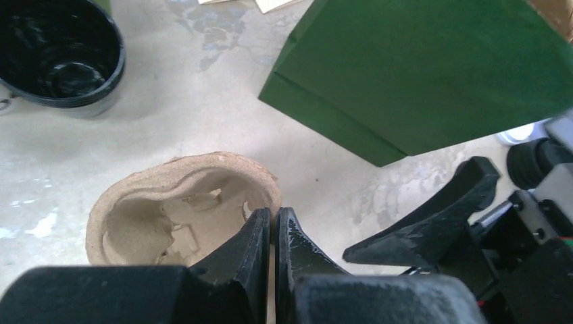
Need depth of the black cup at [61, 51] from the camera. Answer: 26.4cm.
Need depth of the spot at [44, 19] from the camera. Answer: 22.7cm.
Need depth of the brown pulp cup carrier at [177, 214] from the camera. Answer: 18.0cm.
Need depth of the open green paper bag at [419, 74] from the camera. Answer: 24.2cm.
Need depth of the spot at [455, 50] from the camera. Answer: 20.7cm.
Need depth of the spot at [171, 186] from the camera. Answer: 13.9cm.
